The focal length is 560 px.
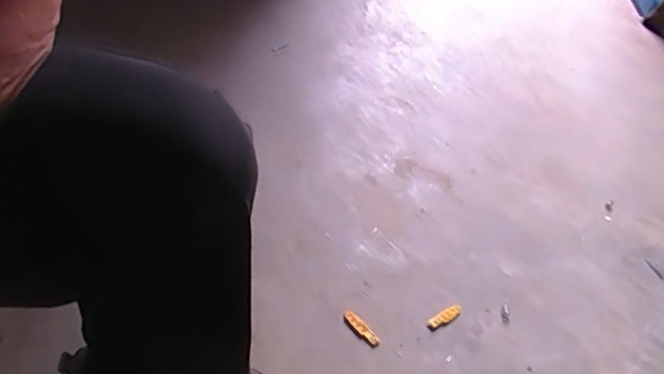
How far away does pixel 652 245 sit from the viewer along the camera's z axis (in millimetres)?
920

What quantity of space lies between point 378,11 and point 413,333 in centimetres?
85.5

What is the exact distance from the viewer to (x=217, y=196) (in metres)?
0.396

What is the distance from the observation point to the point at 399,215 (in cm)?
92.4

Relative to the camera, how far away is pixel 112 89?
1.225ft

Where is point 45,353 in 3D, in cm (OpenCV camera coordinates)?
(-35.2, 20.5, 68.7)

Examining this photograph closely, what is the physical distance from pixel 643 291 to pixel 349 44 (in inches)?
30.05

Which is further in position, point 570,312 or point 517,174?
point 517,174

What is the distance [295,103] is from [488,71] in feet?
1.505

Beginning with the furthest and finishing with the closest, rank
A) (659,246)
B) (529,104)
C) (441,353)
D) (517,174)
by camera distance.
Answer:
(529,104) → (517,174) → (659,246) → (441,353)

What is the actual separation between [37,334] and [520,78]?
1037 mm

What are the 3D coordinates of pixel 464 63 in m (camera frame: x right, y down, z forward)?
(0.304, -0.281, 1.275)

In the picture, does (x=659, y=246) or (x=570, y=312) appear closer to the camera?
(x=570, y=312)

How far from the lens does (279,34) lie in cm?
121.3

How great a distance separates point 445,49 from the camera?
126.8 cm

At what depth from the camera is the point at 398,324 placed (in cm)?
77.7

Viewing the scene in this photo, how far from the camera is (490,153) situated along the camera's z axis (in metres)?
1.041

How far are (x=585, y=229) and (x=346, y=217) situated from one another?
1.353 feet

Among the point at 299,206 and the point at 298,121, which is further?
the point at 298,121

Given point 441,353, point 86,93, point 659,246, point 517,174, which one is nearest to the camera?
point 86,93

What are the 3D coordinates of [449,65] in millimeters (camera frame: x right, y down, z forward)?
(256, -264, 1216)

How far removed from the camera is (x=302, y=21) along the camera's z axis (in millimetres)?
1276

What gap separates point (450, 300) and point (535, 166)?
35.5 centimetres
